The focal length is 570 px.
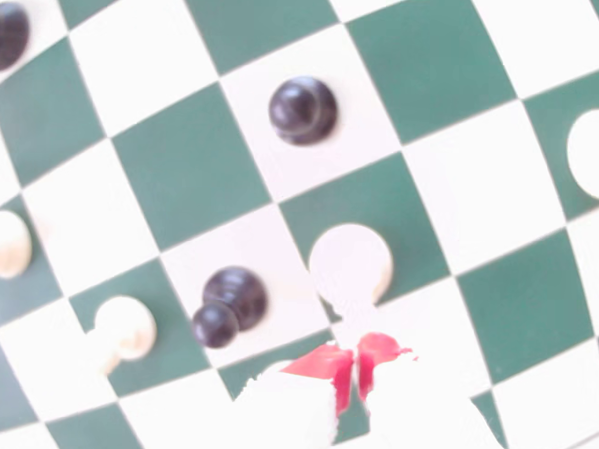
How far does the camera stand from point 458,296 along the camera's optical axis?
152mm

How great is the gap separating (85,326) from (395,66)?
4.77 inches

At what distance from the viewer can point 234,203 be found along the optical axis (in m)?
0.16

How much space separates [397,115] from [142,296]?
0.09 metres

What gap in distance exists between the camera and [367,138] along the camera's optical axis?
149 millimetres

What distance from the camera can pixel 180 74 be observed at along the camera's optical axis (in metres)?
0.15

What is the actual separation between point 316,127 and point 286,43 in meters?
0.03

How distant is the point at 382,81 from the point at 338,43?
0.02 metres

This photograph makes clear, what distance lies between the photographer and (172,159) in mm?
156

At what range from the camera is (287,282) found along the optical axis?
157 millimetres

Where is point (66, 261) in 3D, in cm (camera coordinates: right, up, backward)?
(-7.3, -1.1, -16.4)

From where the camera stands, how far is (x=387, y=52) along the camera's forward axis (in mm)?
145

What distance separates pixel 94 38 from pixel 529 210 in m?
0.14

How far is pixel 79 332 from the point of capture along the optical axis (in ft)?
0.55

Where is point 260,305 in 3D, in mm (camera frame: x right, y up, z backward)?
(-11, -22, -154)

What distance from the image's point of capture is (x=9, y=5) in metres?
0.15

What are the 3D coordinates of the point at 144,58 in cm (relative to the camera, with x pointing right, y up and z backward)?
(-4.5, 4.8, -15.2)

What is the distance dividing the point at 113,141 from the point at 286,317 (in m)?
0.07
